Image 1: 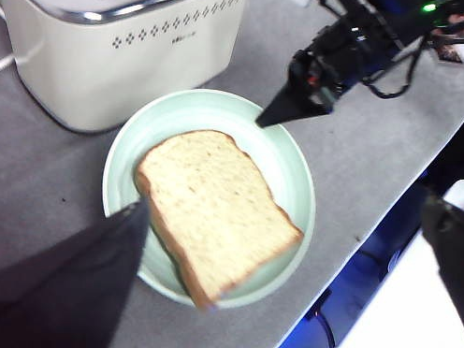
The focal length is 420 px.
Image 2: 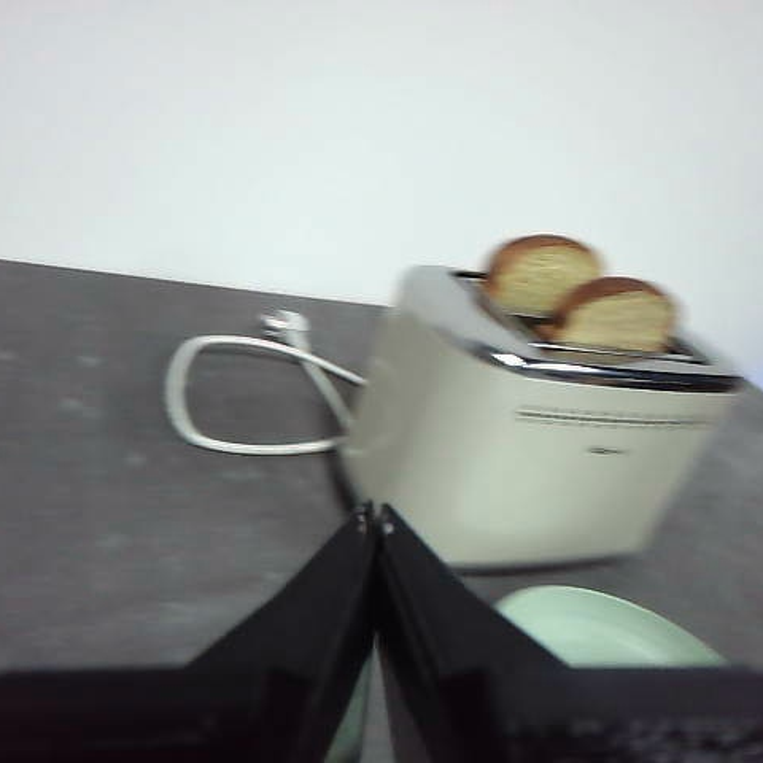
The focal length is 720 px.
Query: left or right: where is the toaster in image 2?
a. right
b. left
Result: a
